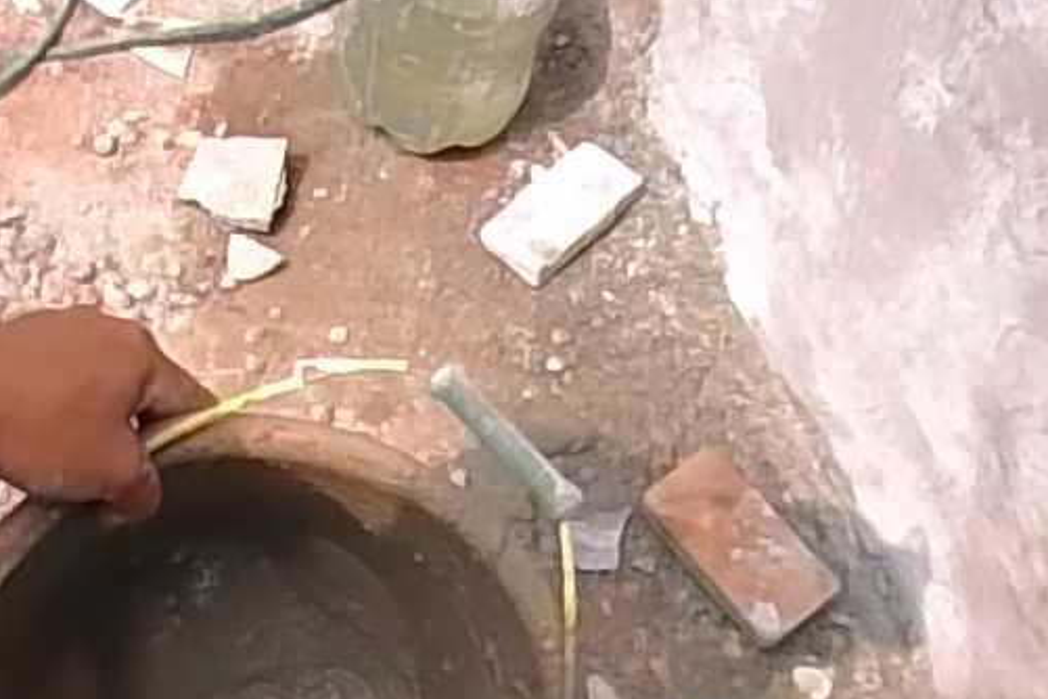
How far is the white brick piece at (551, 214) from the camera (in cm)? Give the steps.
Opposite edges: (612, 154), (507, 269)
True span ~ 20.1 cm
Span in pixels = sqrt((612 - 507)**2 + (269 - 154)**2) = 156 px
Focal length ~ 1250 px
Depth = focal length * true span / span in pixels = 1250 * 20.1 / 156 = 161.1 cm
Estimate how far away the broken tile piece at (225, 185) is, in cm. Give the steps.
Opposite edges: (177, 186), (288, 186)
True span ~ 14.2 cm
Span in pixels = 288 - 177 = 111 px
Depth = focal length * true span / span in pixels = 1250 * 14.2 / 111 = 159.9 cm
